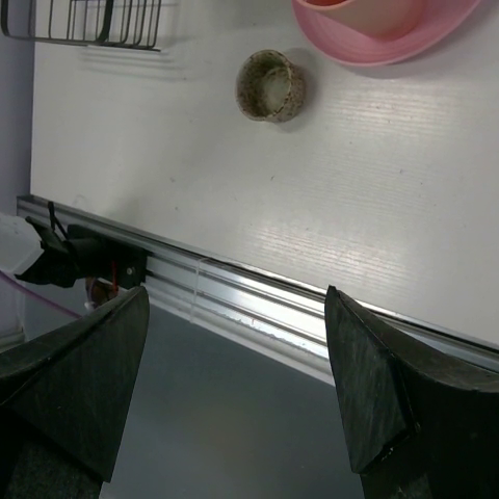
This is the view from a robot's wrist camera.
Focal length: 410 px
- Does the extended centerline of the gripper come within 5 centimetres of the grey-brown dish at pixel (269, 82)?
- No
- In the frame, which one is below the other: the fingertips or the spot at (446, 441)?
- The spot at (446, 441).
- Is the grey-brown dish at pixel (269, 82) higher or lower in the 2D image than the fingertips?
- Higher.
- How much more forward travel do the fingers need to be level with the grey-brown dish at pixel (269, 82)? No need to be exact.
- Approximately 14 inches.
